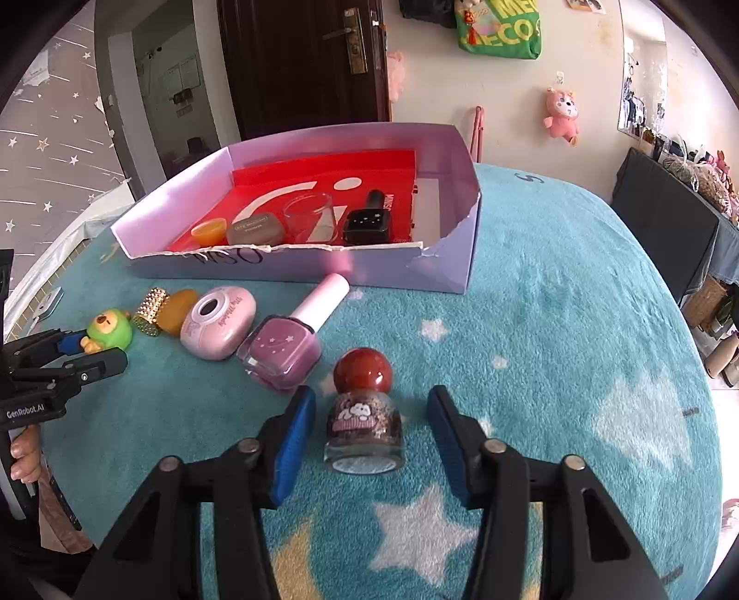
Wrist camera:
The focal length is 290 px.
Question: Determine the distance from pixel (409, 425) to pixel (466, 543). (in cm) Leave out the unit.
Answer: 6.0

Question: Is it the case that pixel (246, 521) lies farther from the camera than pixel (250, 229)? Write 1 for yes and 0 for no.
Answer: 0

Question: Report the point-to-point distance between pixel (173, 208) and pixel (163, 411). (in cm) Leave out the unit.
Answer: 24.5

Question: Give me the depth of pixel (173, 208). (in cm) Leave out the unit.
Answer: 25.1

Question: Check if pixel (312, 217) is closer to camera than pixel (466, 543). Write 1 for yes and 0 for no.
Answer: 0

Question: Say how far pixel (250, 229) is from pixel (312, 217). (in cm) Leave out the unit.
Answer: 5.8

Question: At what distance from the camera does pixel (409, 425) appear in cm? Leave out the unit.
Answer: 11.9

Question: So how far away from us is pixel (163, 411) in this picture in cm? Leave out the unit.
Answer: 12.8

